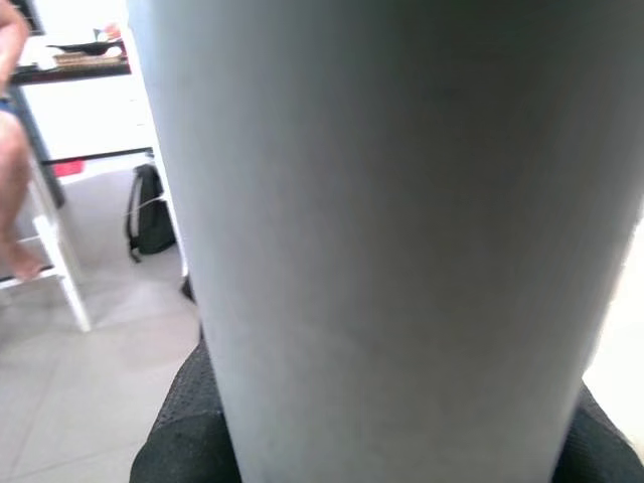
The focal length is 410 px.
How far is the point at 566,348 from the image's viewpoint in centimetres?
5.5

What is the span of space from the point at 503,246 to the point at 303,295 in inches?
0.95

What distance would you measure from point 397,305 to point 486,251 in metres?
0.01

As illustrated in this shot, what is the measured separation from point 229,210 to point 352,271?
0.65 inches

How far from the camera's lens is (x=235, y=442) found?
0.219 ft

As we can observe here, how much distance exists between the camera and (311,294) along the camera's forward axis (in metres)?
0.05

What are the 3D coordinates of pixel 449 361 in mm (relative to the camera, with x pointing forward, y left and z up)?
(53, -17, -16)

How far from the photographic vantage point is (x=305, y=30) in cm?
3.9

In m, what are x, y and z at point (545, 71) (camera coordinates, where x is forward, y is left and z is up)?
(0.039, -0.022, 0.016)

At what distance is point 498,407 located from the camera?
0.06m

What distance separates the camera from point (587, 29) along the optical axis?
0.125 ft

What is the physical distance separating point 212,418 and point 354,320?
1.28 inches

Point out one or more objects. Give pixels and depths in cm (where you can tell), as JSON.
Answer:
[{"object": "dark bag", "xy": [152, 216]}, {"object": "leg", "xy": [391, 230], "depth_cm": 4.6}, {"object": "person", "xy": [15, 152]}]

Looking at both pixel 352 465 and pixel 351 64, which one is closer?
pixel 351 64

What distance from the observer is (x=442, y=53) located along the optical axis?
0.04 m

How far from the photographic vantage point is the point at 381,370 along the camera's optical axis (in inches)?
2.12

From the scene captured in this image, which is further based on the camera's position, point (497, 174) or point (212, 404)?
point (212, 404)
